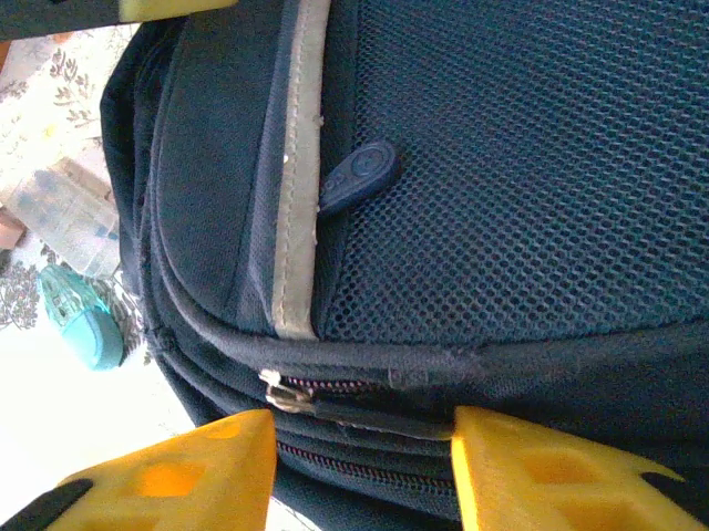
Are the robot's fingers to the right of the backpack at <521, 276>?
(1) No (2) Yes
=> (1) No
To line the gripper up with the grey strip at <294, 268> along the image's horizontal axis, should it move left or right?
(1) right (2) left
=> (2) left
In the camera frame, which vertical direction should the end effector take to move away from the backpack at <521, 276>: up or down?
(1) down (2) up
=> (1) down
